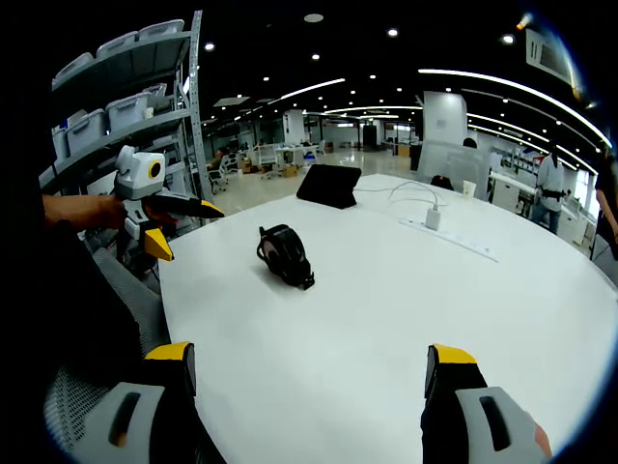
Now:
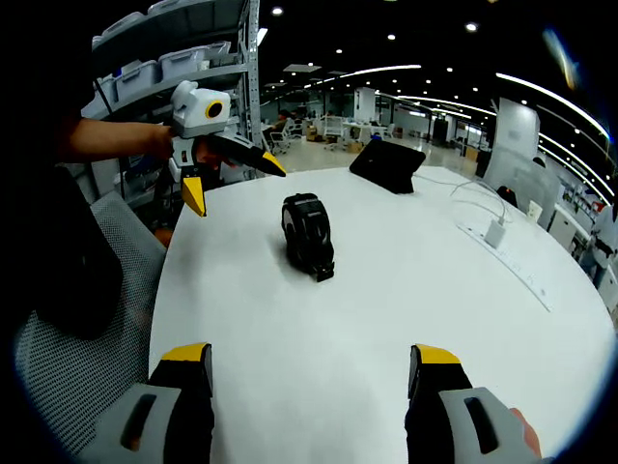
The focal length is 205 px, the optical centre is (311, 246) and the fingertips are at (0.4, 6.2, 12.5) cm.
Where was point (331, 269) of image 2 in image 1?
[312, 278]
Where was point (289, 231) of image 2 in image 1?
[271, 257]
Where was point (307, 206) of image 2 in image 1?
[284, 234]
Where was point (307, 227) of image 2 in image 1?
[288, 250]
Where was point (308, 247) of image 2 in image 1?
[291, 266]
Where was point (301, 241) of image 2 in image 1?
[285, 262]
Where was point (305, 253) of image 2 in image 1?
[290, 271]
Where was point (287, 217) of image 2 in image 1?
[268, 246]
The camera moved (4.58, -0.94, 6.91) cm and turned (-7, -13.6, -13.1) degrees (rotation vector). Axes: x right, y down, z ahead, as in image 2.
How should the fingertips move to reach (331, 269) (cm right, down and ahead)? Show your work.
Same point in image 1: (312, 278)
Lens distortion: small
Without the rotation = (312, 278) rotated by (7, 13.6, 13.1) degrees = (356, 258)
Shift in x = 356 − 331 = 25 px
Pixels from centre = 356 − 311 = 45 px
Depth = (focal length × move right − pixels from centre × move ahead) ÷ shift = (205 × 4.58 − 45 × 6.91) ÷ 25 = (938.9 − 310.95) ÷ 25 = 627.95 ÷ 25 = 25.1 cm
Right of the camera = (x − centre x) × depth ÷ focal length = (331 − 311) × 25.1 ÷ 205 = 2.4 cm
Down from the camera = (y − centre y) × depth ÷ focal length = (269 − 246) × 25.1 ÷ 205 = 2.8 cm
Offset = (right, down, depth) − fingertips = (2.4, 2.8, 25.1) − (0.4, 6.2, 12.5) = (2.0, -3.4, 12.6) cm
Between the fingers? no
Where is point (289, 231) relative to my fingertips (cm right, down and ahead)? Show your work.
Same point in image 1: (271, 257)
Lens distortion: small
Without the rotation = (271, 257) rotated by (7, 13.6, 13.1) degrees = (321, 228)
Shift in x = 321 − 289 = 32 px
Pixels from centre = 321 − 311 = 10 px
Depth = (focal length × move right − pixels from centre × move ahead) ÷ shift = (205 × 4.58 − 10 × 6.91) ÷ 32 = (938.9 − 69.1) ÷ 32 = 869.8 ÷ 32 = 27.2 cm
Right of the camera = (x − centre x) × depth ÷ focal length = (289 − 311) × 27.2 ÷ 205 = -2.9 cm
Down from the camera = (y − centre y) × depth ÷ focal length = (231 − 246) × 27.2 ÷ 205 = -2.0 cm
Offset = (right, down, depth) − fingertips = (-2.9, -2.0, 27.2) − (0.4, 6.2, 12.5) = (-3.3, -8.2, 14.7) cm
Between the fingers? no
